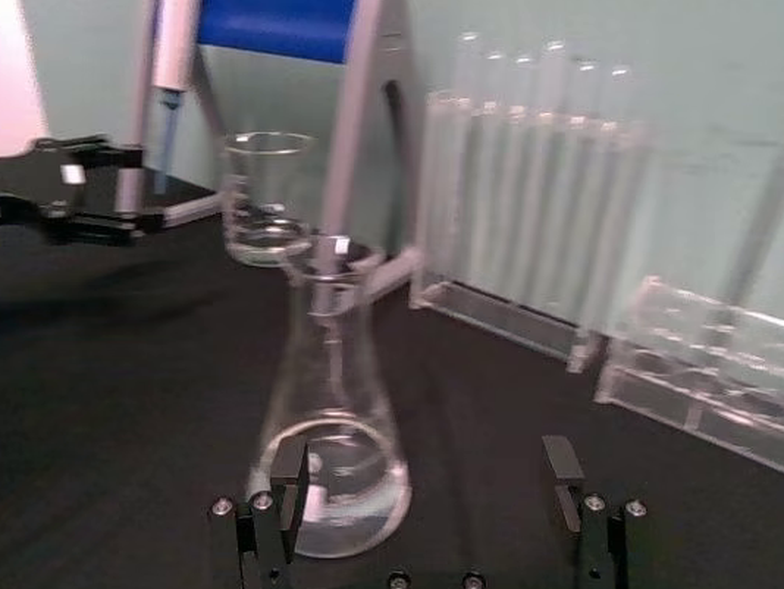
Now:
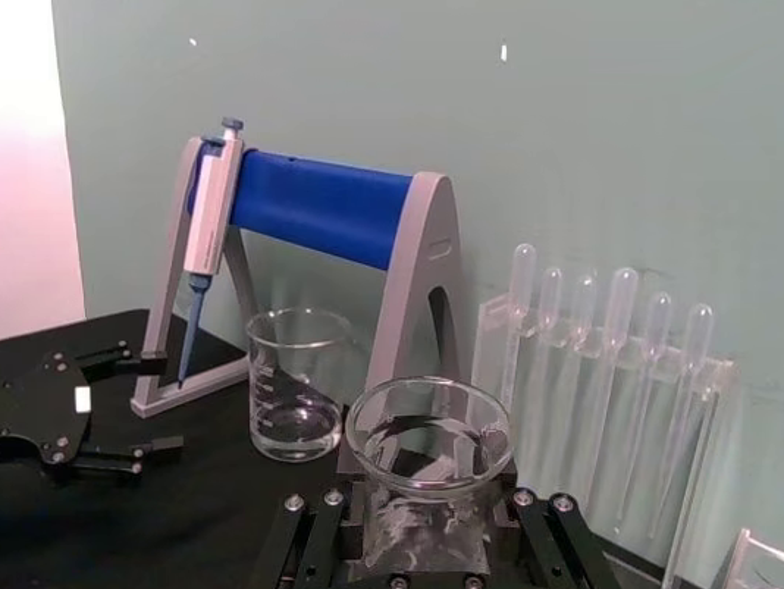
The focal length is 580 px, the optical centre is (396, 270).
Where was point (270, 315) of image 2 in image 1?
[240, 138]
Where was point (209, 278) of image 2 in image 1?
[179, 94]
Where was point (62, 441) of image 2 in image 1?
[58, 202]
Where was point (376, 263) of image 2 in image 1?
[335, 58]
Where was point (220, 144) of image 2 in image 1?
out of view
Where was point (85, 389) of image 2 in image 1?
[74, 167]
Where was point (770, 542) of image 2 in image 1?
[670, 284]
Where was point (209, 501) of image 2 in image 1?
[194, 292]
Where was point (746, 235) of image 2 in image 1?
[662, 11]
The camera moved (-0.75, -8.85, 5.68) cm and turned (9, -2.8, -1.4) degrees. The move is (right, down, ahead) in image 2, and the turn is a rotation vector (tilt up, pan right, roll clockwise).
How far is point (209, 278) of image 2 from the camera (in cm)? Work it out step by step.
Match in image 1: (179, 94)
Lens distortion: small
With the camera's turn undone = (179, 94) rotated by (-9, 2.8, 1.4) degrees = (221, 187)
Shift in y = 187 − 278 = -91 px
Pixels from centre = 187 − 270 = -83 px
Depth = (focal length × move down − pixels from centre × move ahead) / shift = (580 × (-8.85) − (-83) × 5.68) / (-91) = (-5133 − (-471.44)) / (-91) = -4661.56 / (-91) = 51.2 cm
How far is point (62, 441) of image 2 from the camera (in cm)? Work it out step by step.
Match in image 1: (58, 202)
Lens distortion: small
With the camera's turn undone = (58, 202) rotated by (-9, 2.8, 1.4) degrees = (98, 286)
Shift in y = 286 − 441 = -155 px
Pixels from centre = 286 − 270 = 16 px
Depth = (focal length × move down − pixels from centre × move ahead) / shift = (580 × (-8.85) − 16 × 5.68) / (-155) = (-5133 − 90.88) / (-155) = -5223.88 / (-155) = 33.7 cm
